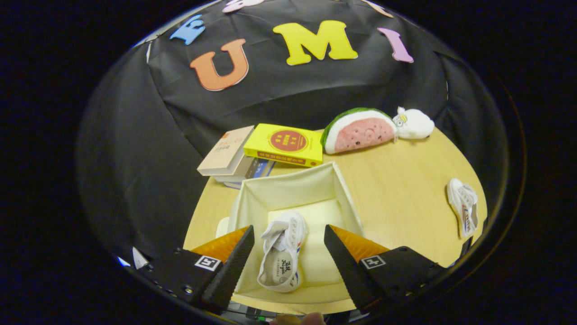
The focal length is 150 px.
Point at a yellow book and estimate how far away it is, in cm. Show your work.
Pixel: (277, 142)
Edge pixels: (249, 138), (322, 150)
Apparent size = sqrt((322 - 249)**2 + (150 - 138)**2) = 74 px
Real size ~ 25.1 cm
Depth = focal length * real size / apparent size = 150 * 25.1 / 74 = 50.9 cm
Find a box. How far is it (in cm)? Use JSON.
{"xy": [309, 191], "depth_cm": 30.3}
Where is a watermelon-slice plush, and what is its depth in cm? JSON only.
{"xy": [363, 127], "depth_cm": 41.7}
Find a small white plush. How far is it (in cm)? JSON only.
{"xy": [411, 127], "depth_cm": 39.4}
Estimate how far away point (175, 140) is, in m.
0.625
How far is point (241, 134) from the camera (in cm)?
54.7
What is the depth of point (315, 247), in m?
0.267
